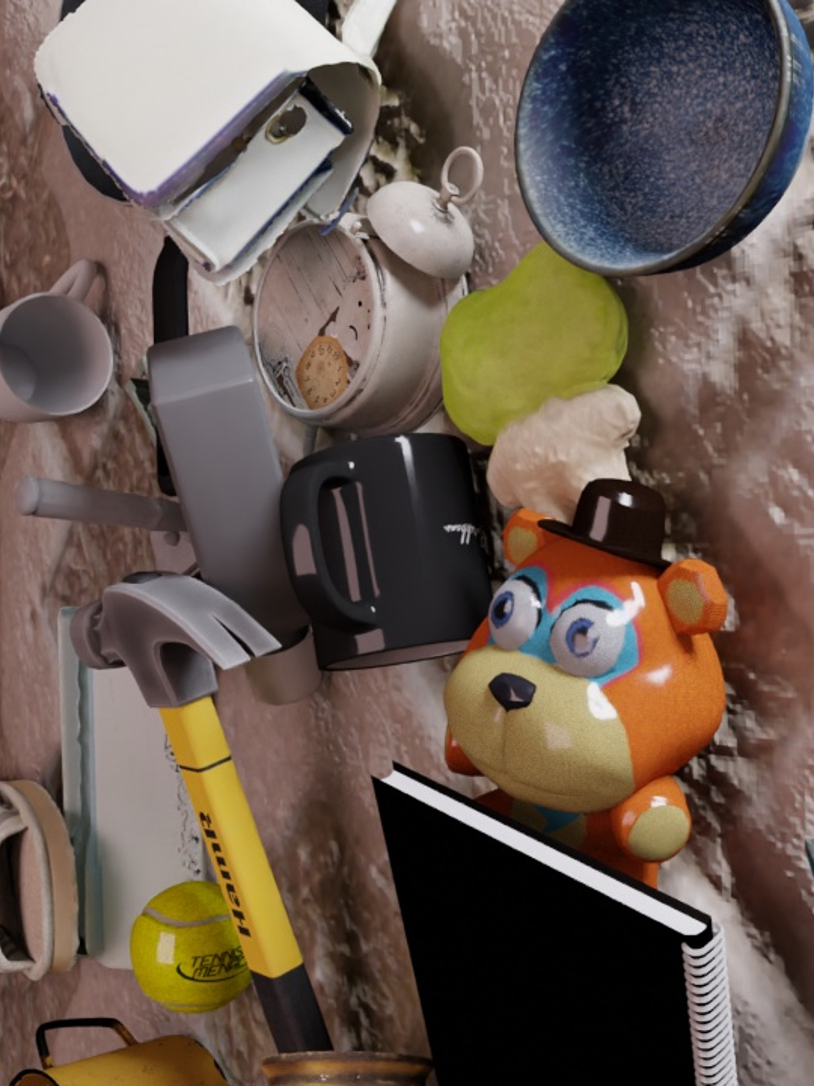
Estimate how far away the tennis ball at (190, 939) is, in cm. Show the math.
Edge pixels: (164, 889), (205, 1012)
True span ~ 6.6 cm
Apparent span = sqrt((205 - 164)**2 + (1012 - 889)**2) = 130 px
Focal length ~ 1380 px
Distance from the camera = focal length * true span / apparent span = 1380 * 6.6 / 130 = 70.1 cm
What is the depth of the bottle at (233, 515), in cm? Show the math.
Edge pixels: (192, 335), (285, 703)
True span ~ 17.7 cm
Apparent span = sqrt((285 - 192)**2 + (703 - 335)**2) = 380 px
Distance from the camera = focal length * true span / apparent span = 1380 * 17.7 / 380 = 64.3 cm
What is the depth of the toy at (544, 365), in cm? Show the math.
Edge pixels: (542, 241), (542, 513)
True span ~ 10.9 cm
Apparent span = 513 - 241 = 272 px
Distance from the camera = focal length * true span / apparent span = 1380 * 10.9 / 272 = 55.3 cm
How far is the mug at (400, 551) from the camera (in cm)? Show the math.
Edge pixels: (387, 437), (387, 666)
True span ~ 9.5 cm
Apparent span = 666 - 437 = 229 px
Distance from the camera = focal length * true span / apparent span = 1380 * 9.5 / 229 = 57.2 cm
